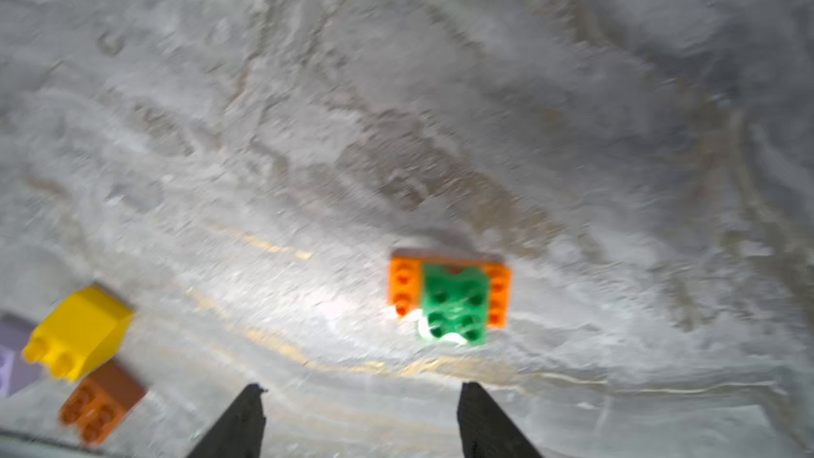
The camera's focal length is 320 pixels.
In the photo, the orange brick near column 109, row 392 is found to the left of the gripper.
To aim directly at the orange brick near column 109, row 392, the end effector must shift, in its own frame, down.
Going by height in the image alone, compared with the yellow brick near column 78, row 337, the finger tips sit lower.
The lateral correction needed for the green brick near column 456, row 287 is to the right.
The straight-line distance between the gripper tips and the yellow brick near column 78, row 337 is 0.182 metres.
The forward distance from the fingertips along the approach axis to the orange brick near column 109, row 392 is 0.066 metres.
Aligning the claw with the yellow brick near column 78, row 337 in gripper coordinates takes 0.162 metres to the left and 0.047 metres down.
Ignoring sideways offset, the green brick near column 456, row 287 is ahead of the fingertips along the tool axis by 0.059 metres.
